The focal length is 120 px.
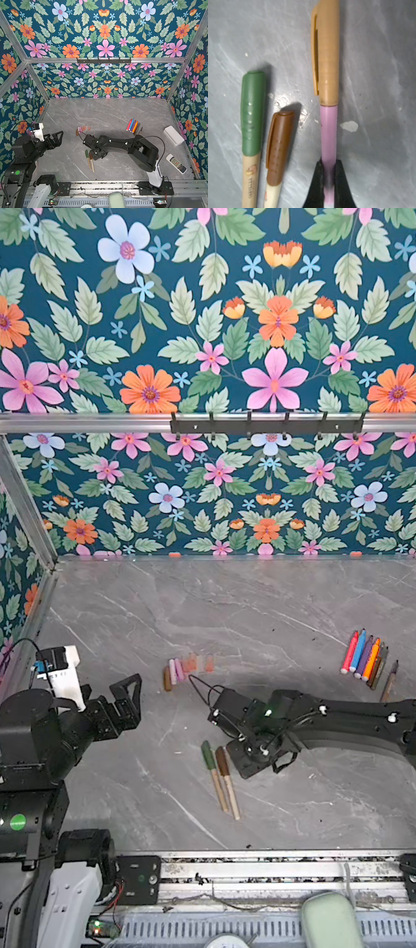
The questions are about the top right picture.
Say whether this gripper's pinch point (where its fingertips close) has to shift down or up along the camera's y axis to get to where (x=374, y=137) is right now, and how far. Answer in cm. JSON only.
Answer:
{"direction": "up", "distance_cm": 2.3}

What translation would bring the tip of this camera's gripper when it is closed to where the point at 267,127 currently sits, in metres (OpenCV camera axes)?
(-0.047, -0.030, 0.004)

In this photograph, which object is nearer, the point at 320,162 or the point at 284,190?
the point at 320,162

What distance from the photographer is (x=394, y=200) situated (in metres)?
0.095

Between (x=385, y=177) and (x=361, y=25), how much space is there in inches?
4.36

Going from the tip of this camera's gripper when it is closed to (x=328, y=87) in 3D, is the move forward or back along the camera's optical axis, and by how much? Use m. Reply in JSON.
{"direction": "back", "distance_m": 0.026}

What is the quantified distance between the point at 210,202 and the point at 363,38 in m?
0.192

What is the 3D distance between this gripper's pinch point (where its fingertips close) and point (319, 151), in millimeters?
13

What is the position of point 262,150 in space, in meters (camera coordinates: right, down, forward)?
(-0.039, 0.036, 0.104)

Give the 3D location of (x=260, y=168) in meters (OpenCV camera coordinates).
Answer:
(-0.044, 0.052, 0.110)

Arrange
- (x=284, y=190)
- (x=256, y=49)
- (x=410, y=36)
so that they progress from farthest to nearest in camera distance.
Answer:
(x=284, y=190) → (x=256, y=49) → (x=410, y=36)

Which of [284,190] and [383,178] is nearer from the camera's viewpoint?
[383,178]

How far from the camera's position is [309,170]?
10.2 centimetres

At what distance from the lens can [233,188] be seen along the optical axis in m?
0.122

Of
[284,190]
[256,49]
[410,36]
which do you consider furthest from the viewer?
[284,190]

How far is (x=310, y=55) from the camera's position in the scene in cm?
7.9

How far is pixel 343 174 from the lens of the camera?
0.076 metres

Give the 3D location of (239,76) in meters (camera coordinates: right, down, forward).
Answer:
(-0.052, -0.019, 0.093)

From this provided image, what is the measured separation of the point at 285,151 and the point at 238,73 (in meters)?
0.064

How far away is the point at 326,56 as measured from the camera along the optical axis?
0.065 meters

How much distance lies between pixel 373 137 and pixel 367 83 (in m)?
0.040

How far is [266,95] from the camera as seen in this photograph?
9.2cm

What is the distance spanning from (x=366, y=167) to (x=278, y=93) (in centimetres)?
8.9

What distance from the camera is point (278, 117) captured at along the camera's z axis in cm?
8.3

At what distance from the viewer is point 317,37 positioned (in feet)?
0.238

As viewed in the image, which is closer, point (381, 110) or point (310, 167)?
point (381, 110)

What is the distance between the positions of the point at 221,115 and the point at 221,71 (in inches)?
1.30
